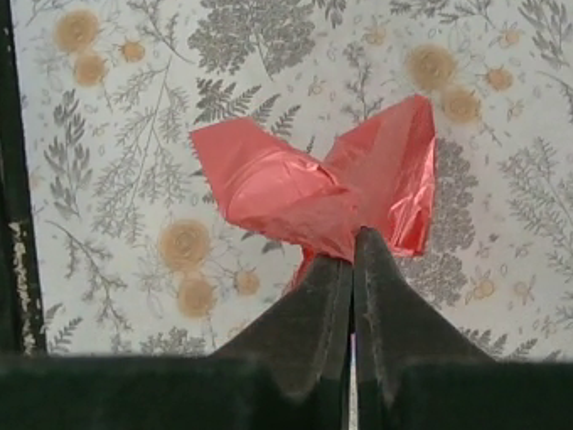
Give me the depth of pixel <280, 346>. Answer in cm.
9 cm
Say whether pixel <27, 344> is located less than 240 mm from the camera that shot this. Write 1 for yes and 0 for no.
0
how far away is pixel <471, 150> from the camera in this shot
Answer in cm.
50 cm
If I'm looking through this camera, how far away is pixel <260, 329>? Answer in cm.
9 cm
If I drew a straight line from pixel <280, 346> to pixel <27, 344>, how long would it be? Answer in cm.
49 cm
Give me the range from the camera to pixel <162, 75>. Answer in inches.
22 in
